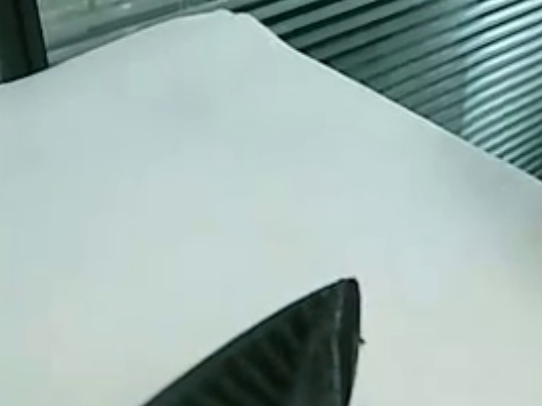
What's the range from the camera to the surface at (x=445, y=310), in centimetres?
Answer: 49.7 cm
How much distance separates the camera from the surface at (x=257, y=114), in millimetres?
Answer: 647 mm
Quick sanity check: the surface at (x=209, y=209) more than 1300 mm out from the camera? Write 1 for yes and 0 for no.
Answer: 0
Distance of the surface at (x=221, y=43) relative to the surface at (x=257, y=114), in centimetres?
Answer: 10.1 cm
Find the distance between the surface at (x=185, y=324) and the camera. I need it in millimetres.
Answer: 498 mm
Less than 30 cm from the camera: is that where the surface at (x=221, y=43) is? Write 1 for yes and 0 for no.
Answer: 0
